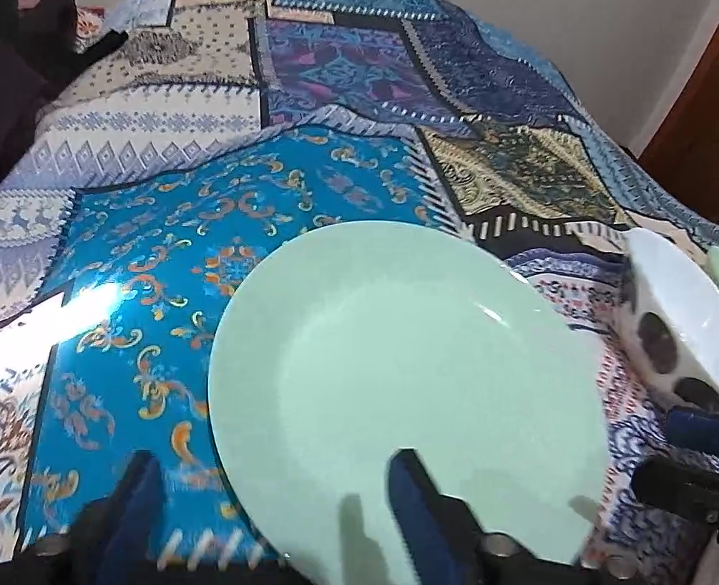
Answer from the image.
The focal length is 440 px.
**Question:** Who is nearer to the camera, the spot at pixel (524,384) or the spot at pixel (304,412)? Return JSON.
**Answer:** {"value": "spot at pixel (304,412)"}

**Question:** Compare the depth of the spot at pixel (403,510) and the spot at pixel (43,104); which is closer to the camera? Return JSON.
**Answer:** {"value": "spot at pixel (403,510)"}

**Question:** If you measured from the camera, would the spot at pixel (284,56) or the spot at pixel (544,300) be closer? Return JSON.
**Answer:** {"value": "spot at pixel (544,300)"}

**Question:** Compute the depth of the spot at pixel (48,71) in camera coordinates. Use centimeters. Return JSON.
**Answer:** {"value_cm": 32.9}

